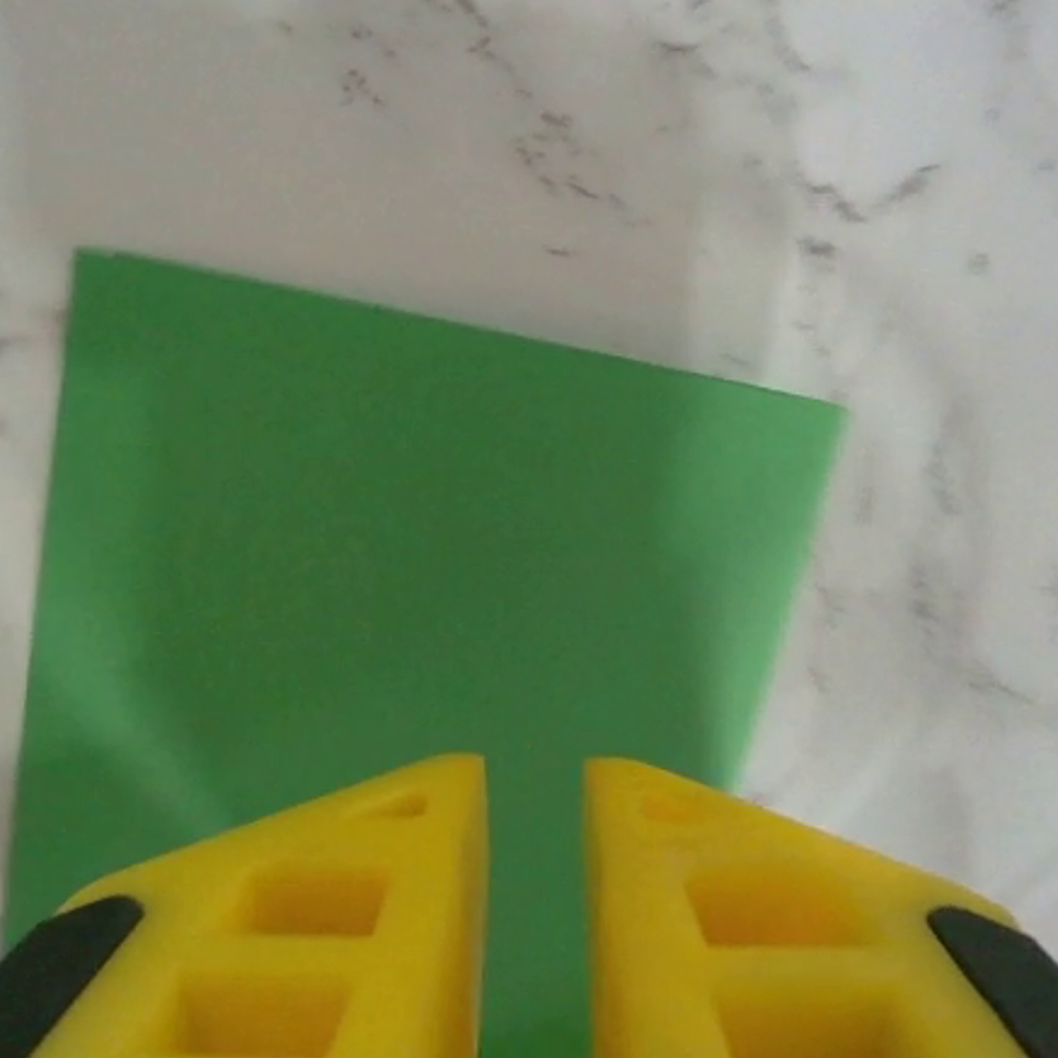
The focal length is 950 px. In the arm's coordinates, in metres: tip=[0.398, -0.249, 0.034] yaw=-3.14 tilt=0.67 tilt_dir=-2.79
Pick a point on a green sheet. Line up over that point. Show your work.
Green sheet: at (361, 541)
Spot straight below the gripper: (426, 716)
Gap right in the image ≈ -0.007 m
Gap up in the image ≈ 0.023 m
Image right, in the arm's axes = (cos(yaw), sin(yaw)) = (cos(-3.14), sin(-3.14)) = (-1.000, -0.002)
Image up, in the arm's axes = (-sin(yaw), cos(yaw)) = (0.002, -1.000)
Move = gap right × image right + gap up × image up = -0.007 × (-1.000, -0.002) + 0.023 × (0.002, -1.000) = (0.007, -0.023) m
New position = tip + move = (0.398, -0.249) + (0.007, -0.023) = (0.405, -0.272) m
Distance to move = √(0.007² + (-0.023)²) = 0.024 m
Lined up before moving (within 0.02 m)? 0.024 ≥ 0.02, so no
